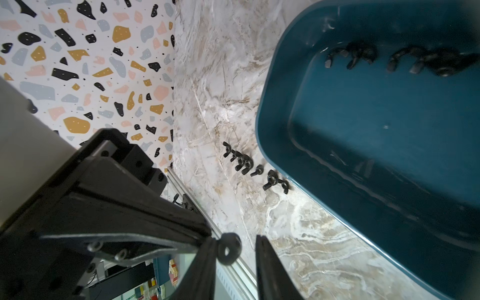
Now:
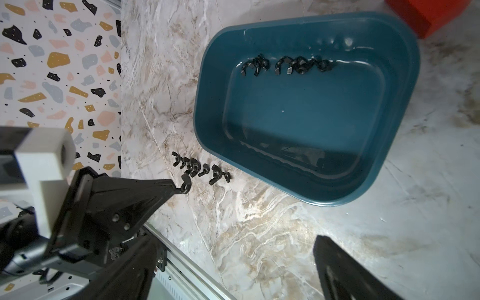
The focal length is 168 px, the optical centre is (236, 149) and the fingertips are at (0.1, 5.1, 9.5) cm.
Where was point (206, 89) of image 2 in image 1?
[275, 84]
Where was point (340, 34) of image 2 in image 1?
out of view
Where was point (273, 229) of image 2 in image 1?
[337, 262]
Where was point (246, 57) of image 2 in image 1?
[337, 41]
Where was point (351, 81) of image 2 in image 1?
out of view
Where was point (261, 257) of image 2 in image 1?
[315, 283]
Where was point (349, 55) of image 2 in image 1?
out of view
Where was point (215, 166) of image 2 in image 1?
[271, 171]
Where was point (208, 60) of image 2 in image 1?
[286, 45]
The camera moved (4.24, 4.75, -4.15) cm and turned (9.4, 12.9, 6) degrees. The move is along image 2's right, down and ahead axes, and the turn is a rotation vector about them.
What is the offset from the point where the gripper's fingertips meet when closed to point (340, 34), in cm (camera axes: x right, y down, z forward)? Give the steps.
Same point in image 1: out of view, so can't triangulate
Depth by eye ≈ 16.7 cm
Right of the camera ≈ 10.4 cm
Down from the camera ≈ -10.6 cm
From the fingertips = (right, down, depth) - fingertips = (10.4, -10.6, 16.7) - (0.1, 5.1, 9.5) = (10.3, -15.7, 7.2) cm
Between the fingers? no
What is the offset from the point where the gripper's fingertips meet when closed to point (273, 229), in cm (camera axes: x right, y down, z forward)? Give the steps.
Same point in image 1: (337, 262)
Lens distortion: small
Without the rotation = (337, 262) rotated by (-9.4, -12.9, -6) degrees = (312, 281)
Parallax in y = 281 - 229 = 52 px
Pixels from centre = 281 - 149 = 132 px
Depth = (focal length · move down - pixels from centre · move ahead) / parallax = (168 · 4.75 - 132 · (-4.15)) / 52 = (798 - (-547.8)) / 52 = 1345.8 / 52 = 25.9 cm
Right of the camera ≈ 5.7 cm
Down from the camera ≈ 11.6 cm
From the fingertips = (right, down, depth) - fingertips = (5.7, 11.6, 25.9) - (0.1, 5.1, 9.5) = (5.6, 6.5, 16.4) cm
Between the fingers? no
